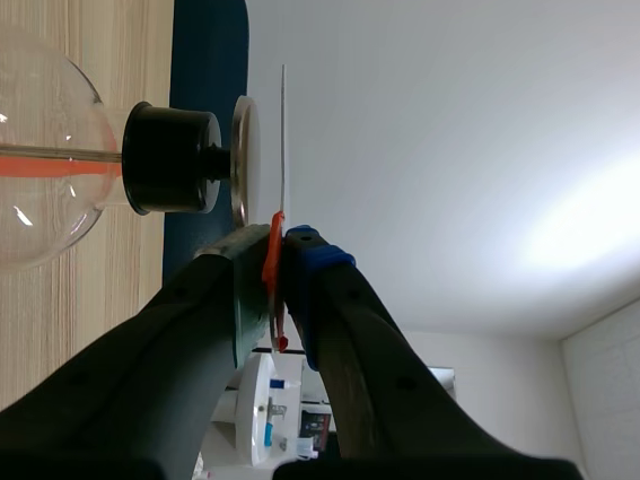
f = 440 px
farthest of the surface at (551, 110) and the surface at (559, 412) = surface at (559, 412)
the surface at (498, 194) camera distance (feet) = 4.7
camera depth of the surface at (440, 174) (feet) = 4.5
range to the surface at (434, 221) (feet) = 5.2
nearest to cam (the surface at (519, 139)|the surface at (314, 393)) = surface at (519, 139)
Euclidean the surface at (314, 393)–the surface at (440, 174) (feet) = 5.4
